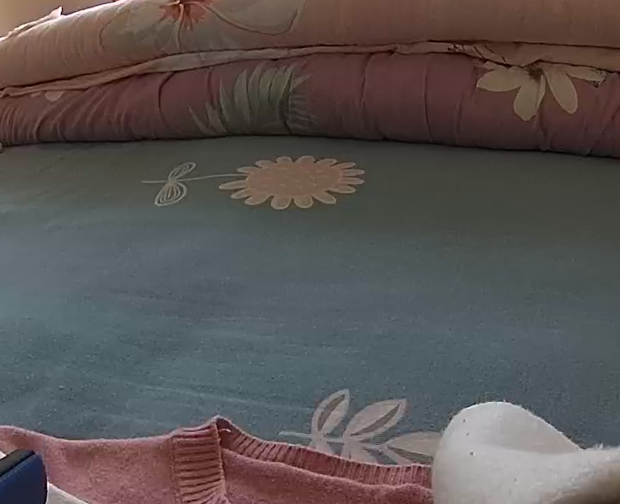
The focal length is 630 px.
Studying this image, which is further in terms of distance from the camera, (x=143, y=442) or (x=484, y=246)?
(x=484, y=246)

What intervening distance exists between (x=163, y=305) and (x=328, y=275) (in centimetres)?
12.8

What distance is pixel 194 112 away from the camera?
2.692ft

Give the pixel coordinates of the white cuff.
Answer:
(526, 495)

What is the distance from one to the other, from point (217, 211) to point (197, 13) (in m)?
0.33

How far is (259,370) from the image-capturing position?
0.39 metres

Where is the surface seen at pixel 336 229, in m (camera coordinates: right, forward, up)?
(0.023, 0.558, 0.020)

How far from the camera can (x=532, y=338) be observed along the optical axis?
15.32 inches

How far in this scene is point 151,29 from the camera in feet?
2.67

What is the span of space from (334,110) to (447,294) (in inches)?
14.71

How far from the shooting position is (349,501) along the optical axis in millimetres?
287

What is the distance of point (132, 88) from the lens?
33.68 inches

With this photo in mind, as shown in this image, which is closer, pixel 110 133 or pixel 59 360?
pixel 59 360

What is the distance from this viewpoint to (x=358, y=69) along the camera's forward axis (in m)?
0.74

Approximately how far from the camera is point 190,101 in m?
0.82

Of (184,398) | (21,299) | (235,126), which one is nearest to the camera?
(184,398)

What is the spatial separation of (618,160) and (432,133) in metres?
0.22

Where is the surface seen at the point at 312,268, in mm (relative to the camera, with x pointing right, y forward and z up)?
(2, 500, -13)
